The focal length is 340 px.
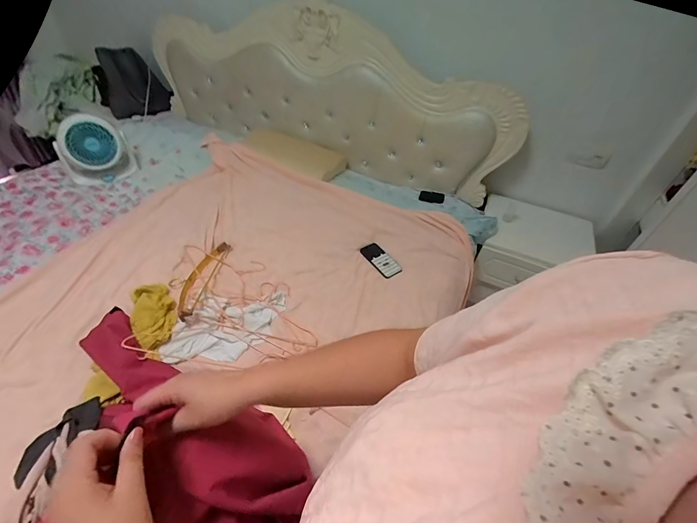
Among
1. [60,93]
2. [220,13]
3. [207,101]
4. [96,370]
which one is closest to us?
[96,370]

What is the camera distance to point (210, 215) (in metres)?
1.188

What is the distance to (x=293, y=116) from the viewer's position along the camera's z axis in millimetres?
1496

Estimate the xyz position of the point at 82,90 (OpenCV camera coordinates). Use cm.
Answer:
(-144.3, -92.4, 185.9)

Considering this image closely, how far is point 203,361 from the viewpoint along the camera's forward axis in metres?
0.858

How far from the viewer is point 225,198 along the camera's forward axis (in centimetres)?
124.7

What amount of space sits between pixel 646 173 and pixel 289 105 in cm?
136.8

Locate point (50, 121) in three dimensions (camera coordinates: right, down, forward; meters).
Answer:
(-1.604, -0.751, 1.844)

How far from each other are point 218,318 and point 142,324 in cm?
18.3

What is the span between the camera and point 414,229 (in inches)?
48.55

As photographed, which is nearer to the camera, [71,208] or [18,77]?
[71,208]

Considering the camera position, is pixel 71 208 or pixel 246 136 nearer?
pixel 71 208

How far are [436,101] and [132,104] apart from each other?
1.437 meters

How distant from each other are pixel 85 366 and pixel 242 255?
500 mm

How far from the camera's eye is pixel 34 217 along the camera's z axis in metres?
1.130

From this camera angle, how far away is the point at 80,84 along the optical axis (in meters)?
1.839

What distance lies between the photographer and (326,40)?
4.284 feet

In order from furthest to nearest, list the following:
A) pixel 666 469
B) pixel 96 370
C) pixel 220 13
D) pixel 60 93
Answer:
1. pixel 60 93
2. pixel 220 13
3. pixel 96 370
4. pixel 666 469

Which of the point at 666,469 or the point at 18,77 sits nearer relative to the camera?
the point at 666,469

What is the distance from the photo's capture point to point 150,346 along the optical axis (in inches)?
33.05

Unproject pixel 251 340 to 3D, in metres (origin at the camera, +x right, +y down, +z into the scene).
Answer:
(-0.258, 0.211, 0.916)

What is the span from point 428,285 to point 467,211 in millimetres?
380

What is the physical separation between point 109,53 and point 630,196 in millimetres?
2227
